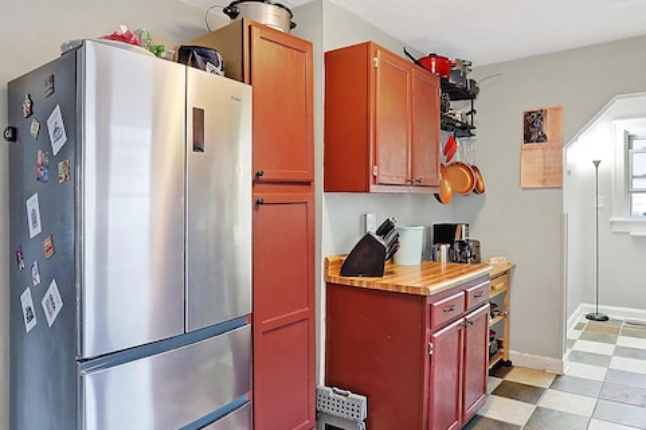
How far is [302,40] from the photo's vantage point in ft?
7.77

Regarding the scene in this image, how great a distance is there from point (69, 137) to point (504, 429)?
103 inches

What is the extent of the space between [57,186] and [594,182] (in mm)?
5180

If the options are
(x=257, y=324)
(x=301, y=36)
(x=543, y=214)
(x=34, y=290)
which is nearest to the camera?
(x=34, y=290)

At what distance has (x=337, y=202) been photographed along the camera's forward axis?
268 centimetres

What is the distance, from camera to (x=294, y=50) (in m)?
2.33

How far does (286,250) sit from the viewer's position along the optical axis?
231 cm

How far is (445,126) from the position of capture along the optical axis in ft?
11.4

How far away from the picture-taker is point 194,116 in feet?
5.90

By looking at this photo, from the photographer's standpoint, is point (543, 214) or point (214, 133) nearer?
point (214, 133)

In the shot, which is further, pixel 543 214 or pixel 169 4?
pixel 543 214

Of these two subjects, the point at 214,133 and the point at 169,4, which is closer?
the point at 214,133

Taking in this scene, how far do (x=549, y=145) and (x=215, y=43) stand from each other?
2.50 meters

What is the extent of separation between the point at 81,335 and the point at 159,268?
1.04 feet

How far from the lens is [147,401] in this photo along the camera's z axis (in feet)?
5.44

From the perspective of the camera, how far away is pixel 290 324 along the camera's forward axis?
7.66ft

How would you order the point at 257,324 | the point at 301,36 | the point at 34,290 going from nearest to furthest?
the point at 34,290 → the point at 257,324 → the point at 301,36

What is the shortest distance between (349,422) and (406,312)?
2.23ft

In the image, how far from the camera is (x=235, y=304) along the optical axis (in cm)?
198

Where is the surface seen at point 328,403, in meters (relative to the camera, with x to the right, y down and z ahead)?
(0.03, 1.02, 2.46)

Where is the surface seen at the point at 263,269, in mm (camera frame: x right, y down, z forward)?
(-278, 261, 2204)

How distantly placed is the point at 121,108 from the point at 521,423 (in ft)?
8.71

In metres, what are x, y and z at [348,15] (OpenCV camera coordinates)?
(0.16, -1.20, 2.74)
